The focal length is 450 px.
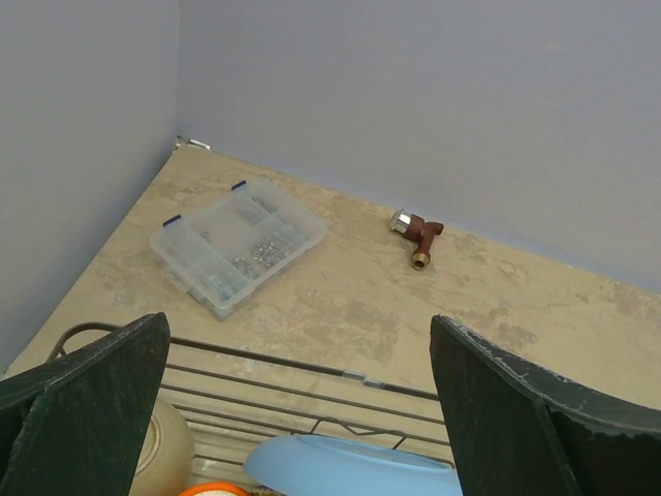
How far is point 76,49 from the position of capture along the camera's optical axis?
431 millimetres

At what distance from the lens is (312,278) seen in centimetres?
61.1

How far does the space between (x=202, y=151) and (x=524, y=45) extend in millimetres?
495

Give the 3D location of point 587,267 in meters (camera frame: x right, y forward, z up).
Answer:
(0.447, 0.784, -0.033)

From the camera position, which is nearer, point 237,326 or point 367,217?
point 237,326

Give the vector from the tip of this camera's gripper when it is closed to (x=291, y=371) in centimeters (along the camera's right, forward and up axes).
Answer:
(-3.4, 36.3, -11.7)

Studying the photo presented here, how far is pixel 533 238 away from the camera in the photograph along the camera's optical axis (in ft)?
2.503

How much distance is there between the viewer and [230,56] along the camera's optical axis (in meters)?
0.645

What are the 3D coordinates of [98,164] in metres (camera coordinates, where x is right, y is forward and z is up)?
(-0.281, 0.531, 0.101)

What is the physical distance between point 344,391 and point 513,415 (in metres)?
0.445

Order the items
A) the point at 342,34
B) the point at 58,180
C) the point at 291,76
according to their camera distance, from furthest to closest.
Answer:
the point at 291,76
the point at 342,34
the point at 58,180

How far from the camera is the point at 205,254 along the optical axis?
0.539m

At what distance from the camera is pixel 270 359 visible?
510 millimetres

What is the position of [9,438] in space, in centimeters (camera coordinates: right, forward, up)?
(-5.2, 7.0, -3.1)

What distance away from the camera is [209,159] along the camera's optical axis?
722mm

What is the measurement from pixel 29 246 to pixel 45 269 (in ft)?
0.155

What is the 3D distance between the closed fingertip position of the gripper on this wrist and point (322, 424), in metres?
0.369

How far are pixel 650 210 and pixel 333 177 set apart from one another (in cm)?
49.6

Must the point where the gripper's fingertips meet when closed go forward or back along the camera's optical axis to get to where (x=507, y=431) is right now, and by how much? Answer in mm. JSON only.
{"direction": "back", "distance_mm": 59}

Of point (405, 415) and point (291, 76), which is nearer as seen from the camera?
point (405, 415)

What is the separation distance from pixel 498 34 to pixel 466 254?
0.323m

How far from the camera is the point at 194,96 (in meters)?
0.696

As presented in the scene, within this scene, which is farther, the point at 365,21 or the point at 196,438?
the point at 365,21

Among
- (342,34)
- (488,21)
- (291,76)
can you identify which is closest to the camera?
(488,21)

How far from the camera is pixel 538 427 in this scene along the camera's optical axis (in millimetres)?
76

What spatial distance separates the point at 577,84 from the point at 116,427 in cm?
66.9

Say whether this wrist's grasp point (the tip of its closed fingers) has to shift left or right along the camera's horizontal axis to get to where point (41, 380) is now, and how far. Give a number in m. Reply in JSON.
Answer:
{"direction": "left", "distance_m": 0.047}
